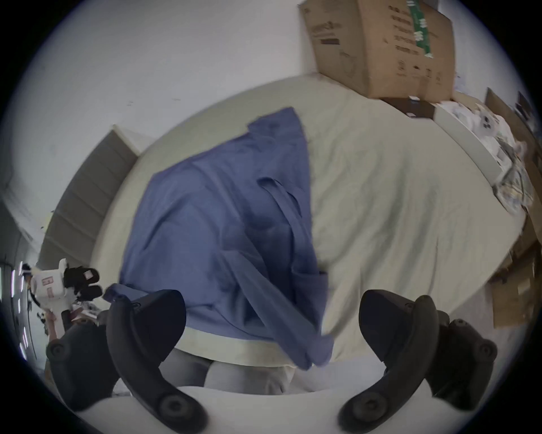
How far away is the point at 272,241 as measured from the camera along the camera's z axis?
22.7 cm

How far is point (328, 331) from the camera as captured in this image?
15.4 cm

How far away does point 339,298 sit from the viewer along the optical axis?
17.1 centimetres

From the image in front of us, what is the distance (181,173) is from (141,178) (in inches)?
17.32

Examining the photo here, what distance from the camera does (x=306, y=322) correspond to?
5.47 inches

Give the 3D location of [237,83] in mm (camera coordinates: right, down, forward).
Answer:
(-209, -835, 761)

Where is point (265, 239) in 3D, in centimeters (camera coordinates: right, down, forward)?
(-0.8, 3.2, 23.0)

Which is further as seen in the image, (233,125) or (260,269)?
(233,125)

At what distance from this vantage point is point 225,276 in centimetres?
22.5

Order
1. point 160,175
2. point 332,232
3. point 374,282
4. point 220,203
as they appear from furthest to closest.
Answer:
point 160,175, point 220,203, point 332,232, point 374,282

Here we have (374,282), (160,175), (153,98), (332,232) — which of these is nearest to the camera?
(374,282)

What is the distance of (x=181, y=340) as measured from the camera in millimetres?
196

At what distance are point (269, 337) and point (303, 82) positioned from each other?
0.95 metres

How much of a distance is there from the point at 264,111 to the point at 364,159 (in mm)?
401

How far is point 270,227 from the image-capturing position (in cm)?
24.6

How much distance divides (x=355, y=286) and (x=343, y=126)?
0.35 metres

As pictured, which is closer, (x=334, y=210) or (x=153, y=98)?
(x=334, y=210)

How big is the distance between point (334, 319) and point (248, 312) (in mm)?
110

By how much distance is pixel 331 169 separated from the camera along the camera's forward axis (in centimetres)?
27.2

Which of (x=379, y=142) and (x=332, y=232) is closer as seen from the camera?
(x=332, y=232)

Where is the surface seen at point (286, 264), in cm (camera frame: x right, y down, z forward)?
(2.0, 6.2, 20.5)

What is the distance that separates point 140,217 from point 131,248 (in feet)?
0.36

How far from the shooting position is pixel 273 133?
0.37 metres
